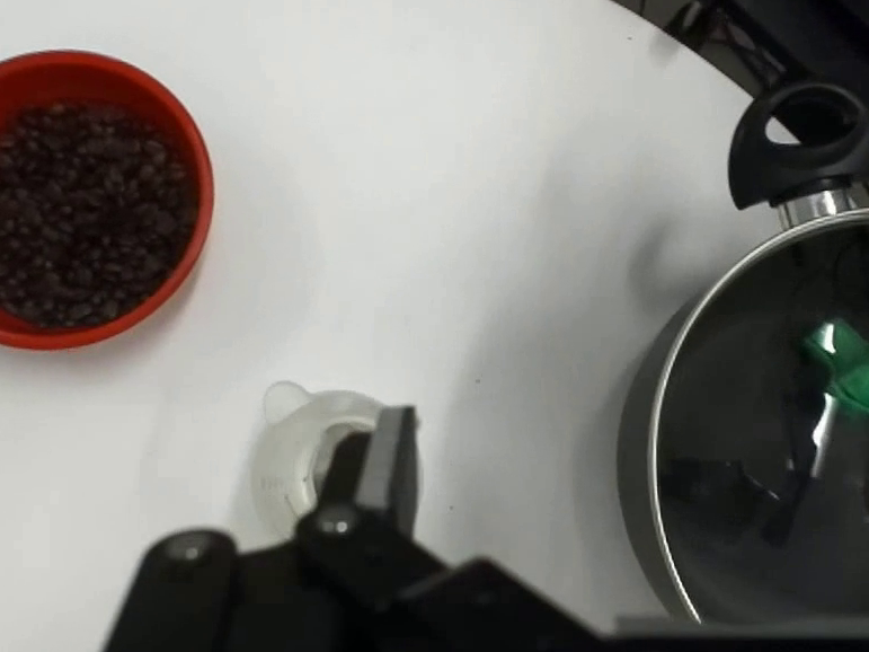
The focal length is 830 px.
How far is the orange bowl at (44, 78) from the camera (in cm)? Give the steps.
Actual size: about 16.1 cm
Edges: (54, 51), (54, 349)
Apparent size = 349 - 51 = 298 px
Distance = focal length * actual size / apparent size = 830 * 16.1 / 298 = 44.8 cm
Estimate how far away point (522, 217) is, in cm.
49.9
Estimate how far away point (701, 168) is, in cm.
51.0
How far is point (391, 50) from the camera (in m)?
0.513
